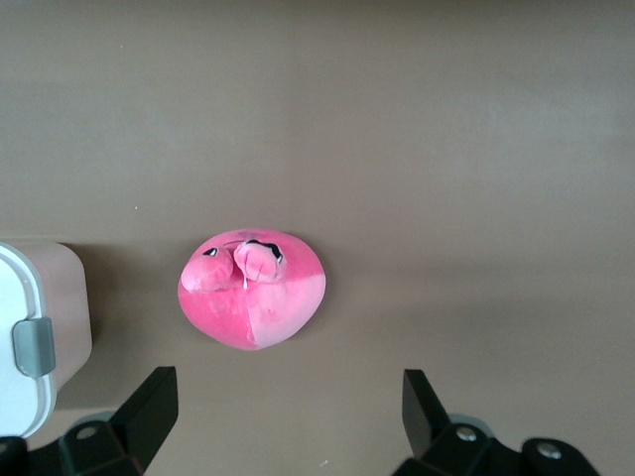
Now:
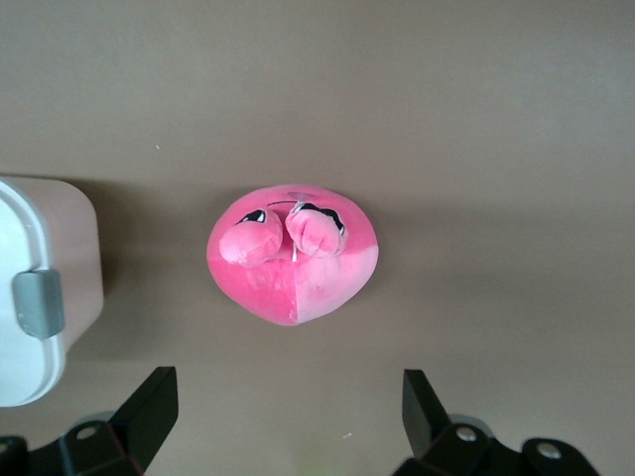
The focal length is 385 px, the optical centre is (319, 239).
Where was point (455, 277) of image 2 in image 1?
[402, 299]
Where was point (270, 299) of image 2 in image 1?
[230, 325]
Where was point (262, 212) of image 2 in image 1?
[215, 249]
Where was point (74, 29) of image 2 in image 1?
[67, 122]
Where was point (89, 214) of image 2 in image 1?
[78, 270]
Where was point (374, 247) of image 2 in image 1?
[320, 276]
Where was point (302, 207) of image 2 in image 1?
[247, 242]
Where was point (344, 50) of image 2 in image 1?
[283, 119]
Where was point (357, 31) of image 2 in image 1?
[292, 104]
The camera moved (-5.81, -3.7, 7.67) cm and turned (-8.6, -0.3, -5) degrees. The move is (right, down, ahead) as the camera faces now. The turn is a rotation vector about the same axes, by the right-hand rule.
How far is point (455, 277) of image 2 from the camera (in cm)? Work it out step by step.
Same point in image 1: (402, 299)
Lens distortion: small
Corrected for the turn = (402, 299) rotated by (8.6, 0.3, 5) degrees = (400, 248)
Disparity in x = 400 − 455 = -55 px
Pixels from centre = 400 − 319 = 81 px
Depth = (focal length × move right − pixels from centre × move ahead) / disparity = (385 × (-5.81) − 81 × 7.67) / (-55) = (-2236.85 − 621.27) / (-55) = -2858.12 / (-55) = 52.0 cm
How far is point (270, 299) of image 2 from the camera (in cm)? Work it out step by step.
Same point in image 1: (230, 325)
Lens distortion: small
Corrected for the turn = (230, 325) rotated by (8.6, 0.3, 5) degrees = (229, 258)
Disparity in x = 229 − 270 = -41 px
Pixels from centre = 229 − 319 = -90 px
Depth = (focal length × move right − pixels from centre × move ahead) / disparity = (385 × (-5.81) − (-90) × 7.67) / (-41) = (-2236.85 − (-690.3)) / (-41) = -1546.55 / (-41) = 37.7 cm
